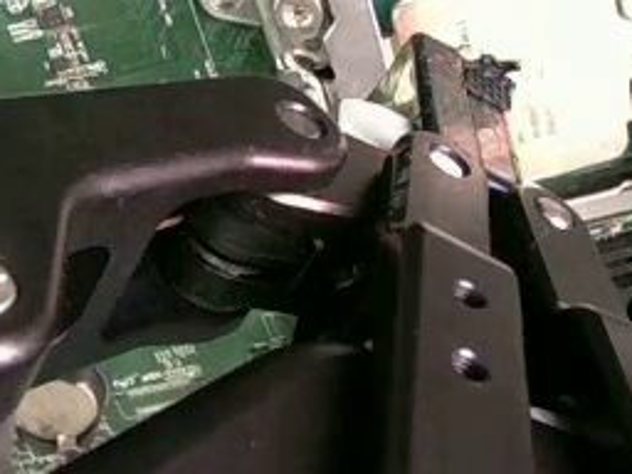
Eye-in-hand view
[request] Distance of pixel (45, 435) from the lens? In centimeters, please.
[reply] Around 22.9 centimeters
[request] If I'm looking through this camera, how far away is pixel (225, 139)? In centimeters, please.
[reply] Around 10.6 centimeters
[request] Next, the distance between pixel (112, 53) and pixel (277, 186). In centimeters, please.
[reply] Around 8.6 centimeters
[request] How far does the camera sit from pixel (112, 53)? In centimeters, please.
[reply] Around 18.4 centimeters
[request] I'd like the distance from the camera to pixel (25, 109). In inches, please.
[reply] Around 3.7 inches
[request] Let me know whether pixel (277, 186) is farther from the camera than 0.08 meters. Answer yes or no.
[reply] Yes
